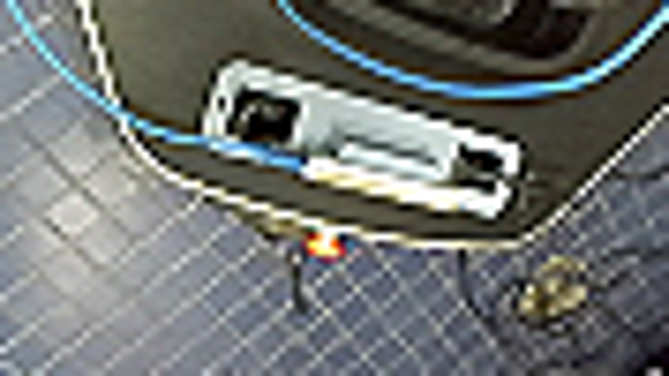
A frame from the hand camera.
Q: Does pixel column 184, row 116 appear closer to the camera than pixel column 387, row 297 in this picture?
a. Yes b. No
A: a. Yes
Q: what is distance of pixel column 469, row 372 to the camera
a. 1.603 metres b. 3.518 metres c. 1.082 metres d. 2.375 metres
A: c. 1.082 metres
Q: Could you estimate how far pixel column 642, row 312 is from the camera?
a. 2.450 metres b. 0.265 metres c. 1.168 metres d. 0.557 metres
A: c. 1.168 metres
Q: Tell which is farther away: pixel column 236, row 154 or pixel column 627, row 289.
a. pixel column 627, row 289 b. pixel column 236, row 154
A: a. pixel column 627, row 289
Q: What is the distance between the camera and pixel column 304, row 11?
a. 0.080 metres b. 0.037 metres c. 0.385 metres d. 0.176 metres
A: c. 0.385 metres
Q: What's the length of the vector from pixel column 387, row 297 to pixel column 184, row 116?
a. 0.624 metres b. 1.234 metres c. 2.441 metres d. 0.315 metres
A: a. 0.624 metres
